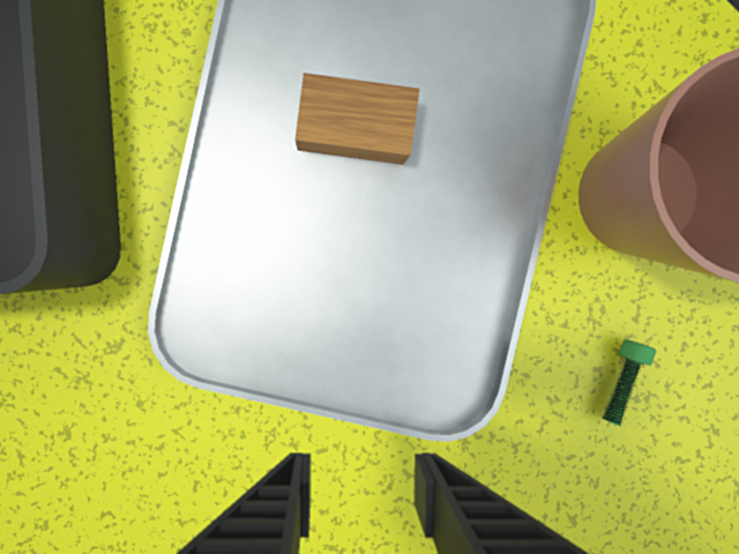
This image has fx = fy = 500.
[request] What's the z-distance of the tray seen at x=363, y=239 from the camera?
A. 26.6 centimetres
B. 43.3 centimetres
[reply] A. 26.6 centimetres
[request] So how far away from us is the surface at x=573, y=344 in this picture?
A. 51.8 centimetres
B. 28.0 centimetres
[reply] B. 28.0 centimetres
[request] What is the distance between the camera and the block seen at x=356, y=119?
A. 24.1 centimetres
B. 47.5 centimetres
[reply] A. 24.1 centimetres
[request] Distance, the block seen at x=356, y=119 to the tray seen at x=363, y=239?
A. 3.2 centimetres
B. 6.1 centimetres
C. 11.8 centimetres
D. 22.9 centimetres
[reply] B. 6.1 centimetres
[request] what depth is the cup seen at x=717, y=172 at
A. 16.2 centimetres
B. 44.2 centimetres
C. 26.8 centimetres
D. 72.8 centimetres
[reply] C. 26.8 centimetres
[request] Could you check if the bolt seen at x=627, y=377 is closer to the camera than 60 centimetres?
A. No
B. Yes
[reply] B. Yes
